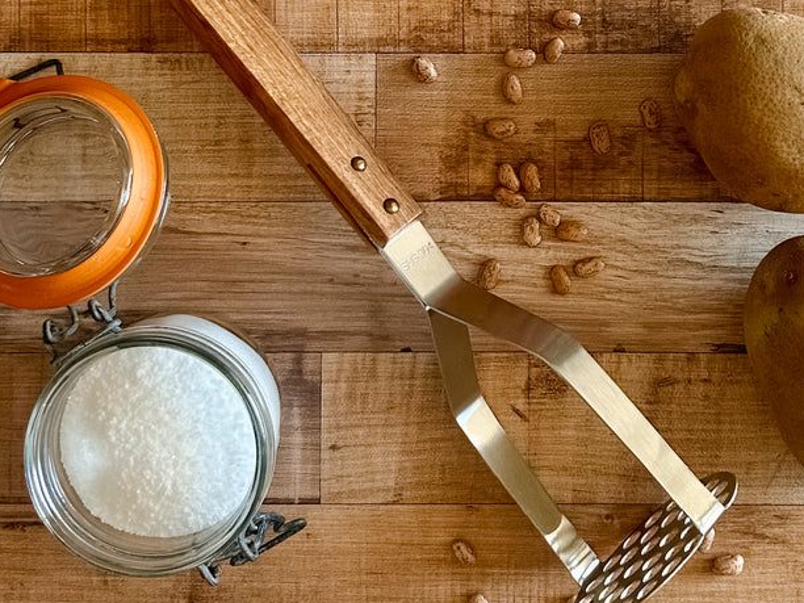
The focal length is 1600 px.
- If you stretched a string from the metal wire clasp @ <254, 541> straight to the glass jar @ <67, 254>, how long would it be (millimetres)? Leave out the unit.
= 123
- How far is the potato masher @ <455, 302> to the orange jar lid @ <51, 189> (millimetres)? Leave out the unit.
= 153
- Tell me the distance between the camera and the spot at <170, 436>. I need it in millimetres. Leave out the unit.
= 542
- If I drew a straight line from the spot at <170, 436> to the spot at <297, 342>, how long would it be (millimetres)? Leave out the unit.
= 74
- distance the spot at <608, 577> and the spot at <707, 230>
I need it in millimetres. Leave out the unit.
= 133
